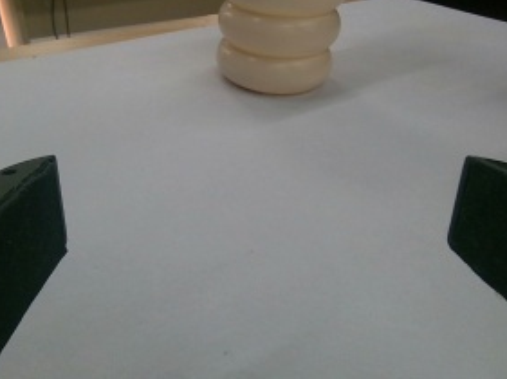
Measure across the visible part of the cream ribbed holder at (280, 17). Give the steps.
Real size ≈ 9.7 cm
Edge pixels: (218, 20), (339, 25)
Size in pixels = √((339 - 218)² + (25 - 20)²) = 121 px
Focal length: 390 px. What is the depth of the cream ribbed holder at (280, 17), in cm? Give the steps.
Distance from the camera = focal length · real size / size in pixels = 390 · 9.7 / 121 = 31.3 cm
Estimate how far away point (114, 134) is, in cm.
27.6
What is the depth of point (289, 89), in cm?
32.4
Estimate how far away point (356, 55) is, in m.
0.424
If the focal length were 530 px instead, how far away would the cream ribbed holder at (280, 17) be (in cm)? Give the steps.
Distance from the camera = focal length · real size / size in pixels = 530 · 9.7 / 121 = 42.5 cm
